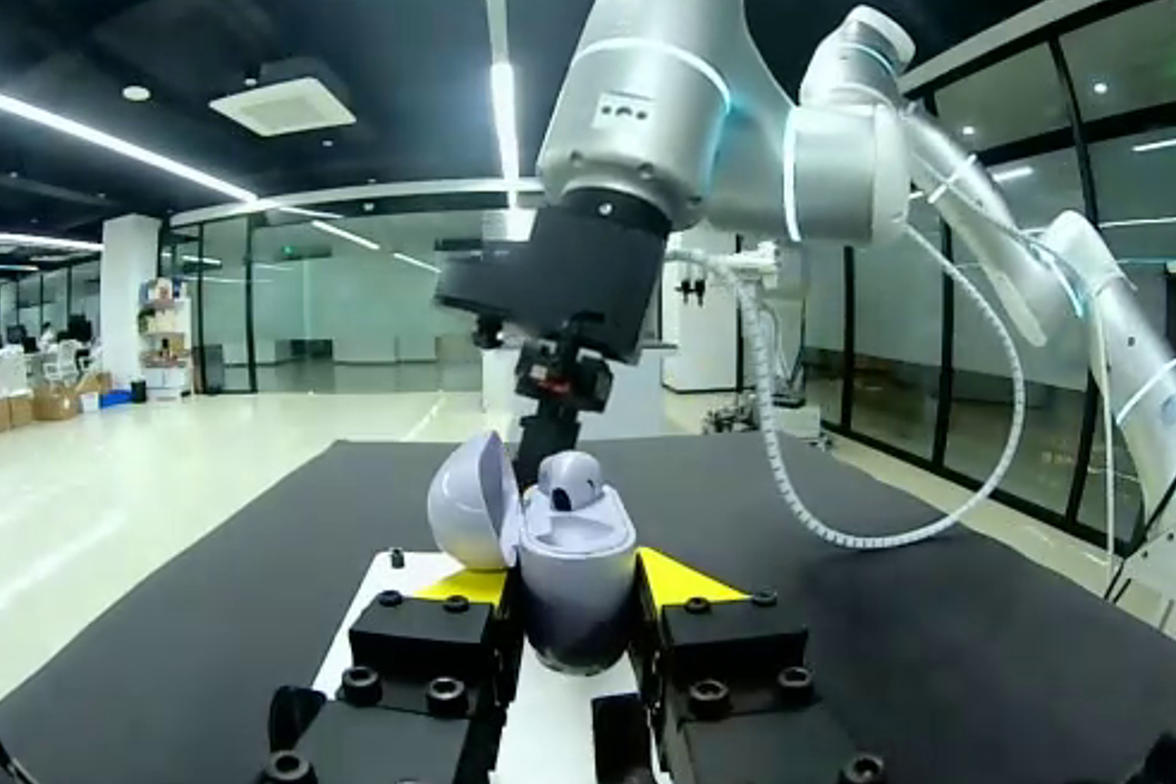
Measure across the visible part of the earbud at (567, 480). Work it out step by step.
Physical size: about 1.6 cm
Opposite edges: (539, 480), (601, 480)
Size in pixels = 601 - 539 = 62 px
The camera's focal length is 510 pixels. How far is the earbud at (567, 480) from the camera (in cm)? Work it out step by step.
Distance = focal length * physical size / size in pixels = 510 * 1.6 / 62 = 13.2 cm
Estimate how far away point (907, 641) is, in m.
0.212
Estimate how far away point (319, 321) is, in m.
4.777
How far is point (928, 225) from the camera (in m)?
2.528
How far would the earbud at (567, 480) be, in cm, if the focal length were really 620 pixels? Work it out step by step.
Distance = focal length * physical size / size in pixels = 620 * 1.6 / 62 = 16.0 cm
